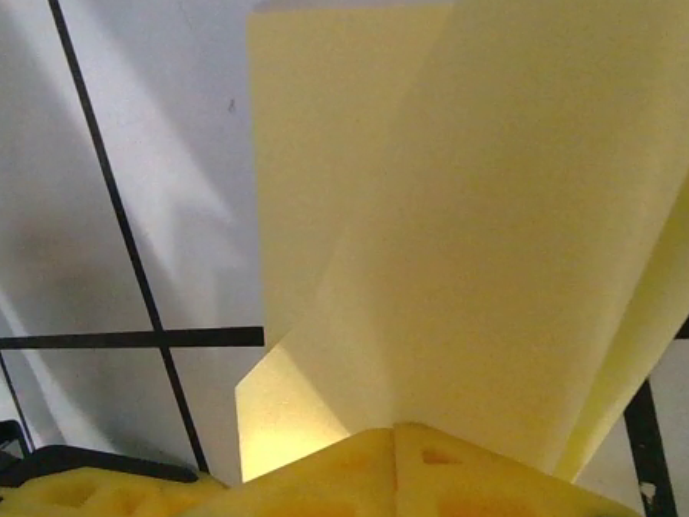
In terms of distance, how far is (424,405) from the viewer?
0.087m

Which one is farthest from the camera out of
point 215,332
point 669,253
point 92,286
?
point 92,286

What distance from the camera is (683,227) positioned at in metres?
0.061

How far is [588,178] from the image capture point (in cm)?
6.5

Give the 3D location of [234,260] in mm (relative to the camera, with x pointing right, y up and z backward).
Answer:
(-20, 0, -113)

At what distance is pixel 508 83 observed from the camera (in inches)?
2.64

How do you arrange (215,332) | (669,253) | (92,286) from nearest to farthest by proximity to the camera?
(669,253)
(215,332)
(92,286)

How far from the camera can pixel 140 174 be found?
124 mm

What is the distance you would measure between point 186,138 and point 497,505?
0.262 feet

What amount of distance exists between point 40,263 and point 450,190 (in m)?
0.130

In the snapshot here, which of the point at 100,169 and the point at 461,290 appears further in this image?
the point at 100,169

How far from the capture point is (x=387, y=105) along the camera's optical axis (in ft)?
0.268

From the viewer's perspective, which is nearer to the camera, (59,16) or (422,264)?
(422,264)

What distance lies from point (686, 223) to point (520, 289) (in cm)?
2.0

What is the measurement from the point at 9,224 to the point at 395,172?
0.436ft

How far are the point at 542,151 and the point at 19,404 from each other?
199 millimetres

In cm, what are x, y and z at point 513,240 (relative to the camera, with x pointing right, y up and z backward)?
(2.0, 0.2, -7.2)

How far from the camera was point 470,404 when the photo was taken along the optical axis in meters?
0.082

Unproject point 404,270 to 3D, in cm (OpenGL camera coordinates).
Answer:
(0.8, -0.2, -8.3)

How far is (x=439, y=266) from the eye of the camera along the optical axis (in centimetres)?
7.9

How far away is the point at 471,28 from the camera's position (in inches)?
2.69

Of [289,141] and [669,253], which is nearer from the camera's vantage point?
[669,253]
